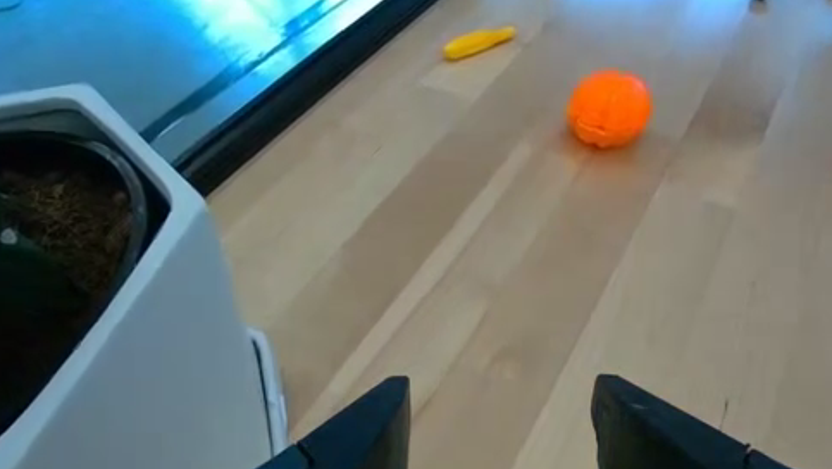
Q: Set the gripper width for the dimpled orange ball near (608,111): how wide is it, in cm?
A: approximately 5.0 cm
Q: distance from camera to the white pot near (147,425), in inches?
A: approximately 5.6 in
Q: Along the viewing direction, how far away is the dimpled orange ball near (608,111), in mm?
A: approximately 348 mm
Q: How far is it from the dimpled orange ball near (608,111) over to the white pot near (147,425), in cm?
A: approximately 31.4 cm
